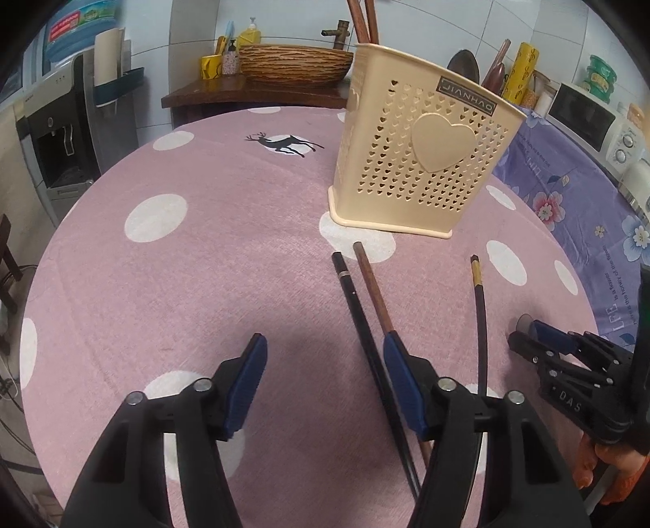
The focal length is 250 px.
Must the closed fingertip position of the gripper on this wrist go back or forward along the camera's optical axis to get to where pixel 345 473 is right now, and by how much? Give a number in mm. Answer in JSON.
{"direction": "back", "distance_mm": 26}

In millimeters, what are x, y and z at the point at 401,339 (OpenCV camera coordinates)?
(53, 46, 163)

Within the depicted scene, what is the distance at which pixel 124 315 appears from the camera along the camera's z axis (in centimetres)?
13.3

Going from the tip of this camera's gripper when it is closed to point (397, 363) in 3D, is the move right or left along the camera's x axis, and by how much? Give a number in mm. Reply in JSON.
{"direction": "right", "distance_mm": 30}

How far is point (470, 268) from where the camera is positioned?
0.727ft

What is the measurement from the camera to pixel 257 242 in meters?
0.194

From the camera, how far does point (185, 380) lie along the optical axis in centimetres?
12.0

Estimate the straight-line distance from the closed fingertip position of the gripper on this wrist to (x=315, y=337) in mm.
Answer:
25

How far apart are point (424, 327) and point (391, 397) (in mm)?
61

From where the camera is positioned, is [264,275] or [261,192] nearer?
[264,275]

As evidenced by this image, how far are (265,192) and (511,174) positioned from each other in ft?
3.190

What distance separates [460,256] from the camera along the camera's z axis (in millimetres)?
230

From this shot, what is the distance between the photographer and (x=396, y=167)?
0.584 ft

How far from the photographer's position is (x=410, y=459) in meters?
0.110

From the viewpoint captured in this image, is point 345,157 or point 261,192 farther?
point 261,192

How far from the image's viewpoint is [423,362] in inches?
3.51

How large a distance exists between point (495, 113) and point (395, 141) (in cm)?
8.7

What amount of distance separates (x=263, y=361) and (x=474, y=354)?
0.157 metres

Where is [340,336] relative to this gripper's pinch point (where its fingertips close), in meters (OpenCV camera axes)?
(0.010, 0.007, 0.027)

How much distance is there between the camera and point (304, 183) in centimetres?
25.6

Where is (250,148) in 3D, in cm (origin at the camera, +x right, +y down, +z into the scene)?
(-10.1, -16.5, 29.4)

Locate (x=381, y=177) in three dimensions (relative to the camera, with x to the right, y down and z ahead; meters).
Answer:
(0.045, -0.076, 0.187)

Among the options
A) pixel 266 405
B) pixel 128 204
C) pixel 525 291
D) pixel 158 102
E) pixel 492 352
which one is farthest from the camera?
pixel 158 102

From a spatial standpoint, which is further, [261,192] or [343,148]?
[261,192]

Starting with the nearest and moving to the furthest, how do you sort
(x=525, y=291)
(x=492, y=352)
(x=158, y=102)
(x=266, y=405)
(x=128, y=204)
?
(x=266, y=405), (x=492, y=352), (x=128, y=204), (x=525, y=291), (x=158, y=102)

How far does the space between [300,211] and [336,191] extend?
0.039 m

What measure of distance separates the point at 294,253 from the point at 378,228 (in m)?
0.085
